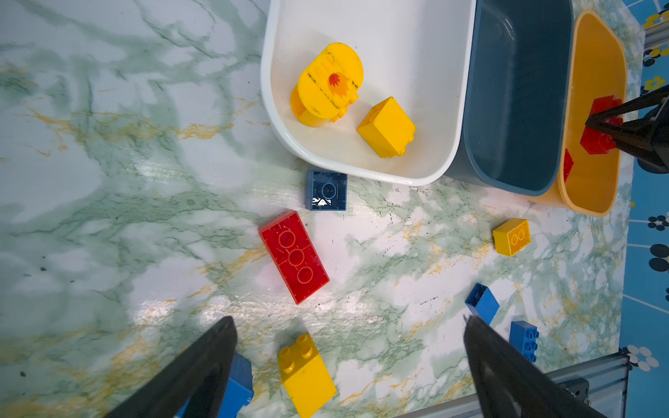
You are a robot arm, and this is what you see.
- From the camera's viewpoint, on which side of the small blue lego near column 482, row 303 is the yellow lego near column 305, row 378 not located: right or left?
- right
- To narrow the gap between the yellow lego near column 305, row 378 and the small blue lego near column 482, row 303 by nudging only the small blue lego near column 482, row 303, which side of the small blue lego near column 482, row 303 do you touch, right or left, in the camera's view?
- right
